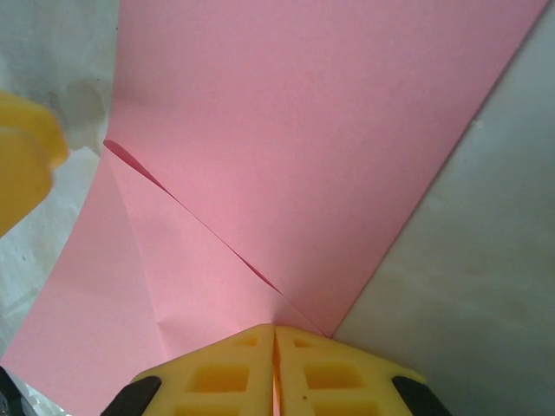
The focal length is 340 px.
[request] Give me the range from the camera to the sheet at (286, 130). Report lengths in cm. A rough figure will do.
[reply] 7 cm
[request] For this photo, is the surface at (75, 100) or the surface at (211, 28) closer to the camera?
[reply] The surface at (211, 28)
[request] depth of the surface at (99, 180)
Report lengths in cm. A rough figure will do.
[reply] 12 cm
[request] please estimate depth for the surface at (66, 194)
Report lengths in cm. A rough figure will do.
[reply] 14 cm
[request] From where this photo was taken, how far away is the surface at (359, 227)? Report lengths in cm. A rough figure will do.
[reply] 7 cm
[request] how far apart the surface at (211, 28) and the sheet at (286, 130)
Report lengths in cm. A rough figure will do.
[reply] 3 cm
[request] What's the distance to the surface at (38, 289) from the camera position? Report lengths in cm. A rough figure will do.
[reply] 20 cm
[request] How far does the surface at (75, 100) sit from the surface at (66, 194)? Report lengths in cm. A rough figure will do.
[reply] 4 cm
